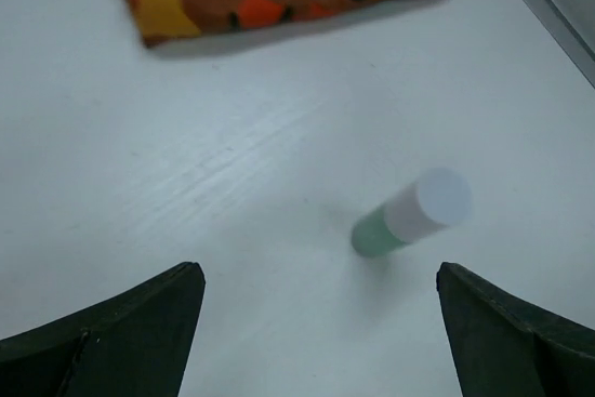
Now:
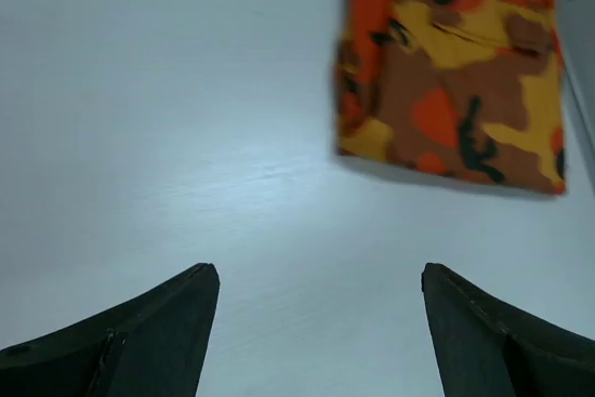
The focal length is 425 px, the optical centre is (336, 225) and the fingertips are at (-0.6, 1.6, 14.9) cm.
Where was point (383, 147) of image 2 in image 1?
[183, 12]
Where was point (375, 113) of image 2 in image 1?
out of view
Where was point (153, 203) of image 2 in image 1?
out of view
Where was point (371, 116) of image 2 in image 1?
out of view
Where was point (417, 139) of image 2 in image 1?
out of view
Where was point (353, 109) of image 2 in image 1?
out of view
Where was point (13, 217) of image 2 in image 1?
out of view
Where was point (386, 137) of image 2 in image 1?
out of view
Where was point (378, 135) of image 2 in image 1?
out of view
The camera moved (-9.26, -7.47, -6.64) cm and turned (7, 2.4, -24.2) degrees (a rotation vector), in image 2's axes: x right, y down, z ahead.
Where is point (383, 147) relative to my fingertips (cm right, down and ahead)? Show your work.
In image 1: (183, 12)
Lens distortion: small
Corrected for the turn = (183, 12) rotated by (-7, -2.4, 24.2) degrees = (259, 26)
Disparity in x = 259 - 383 = -124 px
Pixels from centre = 259 - 336 = -77 px
Depth = (focal length · move right - pixels from centre · move ahead) / disparity = (425 · (-9.26) - (-77) · (-6.64)) / (-124) = (-3935.5 - 511.28) / (-124) = -4446.78 / (-124) = 35.9 cm
Right of the camera = (x - centre x) · depth / focal length = (383 - 336) · 35.9 / 425 = 4.0 cm
Down from the camera = (y - centre y) · depth / focal length = (147 - 225) · 35.9 / 425 = -6.6 cm
From the fingertips = (right, down, depth) - fingertips = (4.0, -6.6, 35.9) - (-0.6, 1.6, 14.9) = (4.6, -8.2, 21.0) cm
Between the fingers? no
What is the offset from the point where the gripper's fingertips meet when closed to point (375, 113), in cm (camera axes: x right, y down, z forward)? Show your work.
In image 1: out of view, so can't triangulate
Depth by eye ≈ 35.2 cm
Right of the camera = (x - centre x) · depth / focal length = (375 - 336) · 35.2 / 425 = 3.2 cm
Down from the camera = (y - centre y) · depth / focal length = (113 - 225) · 35.2 / 425 = -9.3 cm
From the fingertips = (right, down, depth) - fingertips = (3.2, -9.3, 35.2) - (-0.6, 1.6, 14.9) = (3.8, -10.9, 20.3) cm
Between the fingers? no
